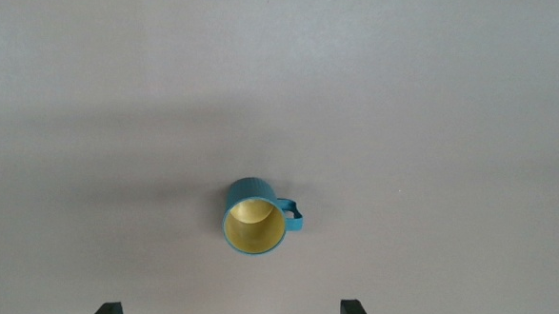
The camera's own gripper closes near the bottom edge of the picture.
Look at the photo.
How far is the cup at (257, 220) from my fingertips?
~40.2 centimetres.

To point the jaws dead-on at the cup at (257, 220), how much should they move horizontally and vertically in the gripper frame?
Right: 1.6 centimetres and down: 5.8 centimetres.

